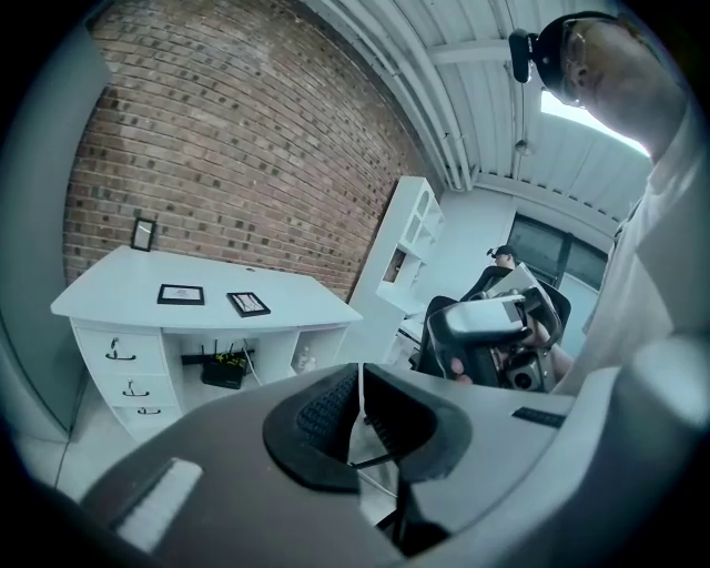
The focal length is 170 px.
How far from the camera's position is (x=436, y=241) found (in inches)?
82.36

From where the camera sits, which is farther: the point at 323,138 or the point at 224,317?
the point at 323,138

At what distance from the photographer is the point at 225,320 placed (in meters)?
0.426

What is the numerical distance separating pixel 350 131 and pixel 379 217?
828 millimetres

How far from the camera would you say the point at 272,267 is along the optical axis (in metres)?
1.066

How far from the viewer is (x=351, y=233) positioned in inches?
56.61

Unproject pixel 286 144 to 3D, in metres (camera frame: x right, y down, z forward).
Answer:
(-0.418, -0.807, 0.783)

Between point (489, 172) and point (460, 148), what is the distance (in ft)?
3.477

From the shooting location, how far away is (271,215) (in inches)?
36.35

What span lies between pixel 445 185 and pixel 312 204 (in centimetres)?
231.3

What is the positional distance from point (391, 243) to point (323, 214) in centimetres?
64.9

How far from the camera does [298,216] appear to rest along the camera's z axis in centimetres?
105.4

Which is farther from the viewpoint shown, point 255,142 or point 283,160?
point 283,160

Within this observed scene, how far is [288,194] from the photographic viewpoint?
94.1cm

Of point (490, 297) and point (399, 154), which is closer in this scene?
point (490, 297)

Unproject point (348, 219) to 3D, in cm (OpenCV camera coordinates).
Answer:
(-7.4, -52.6, 135.9)

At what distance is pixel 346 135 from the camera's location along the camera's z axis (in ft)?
3.273
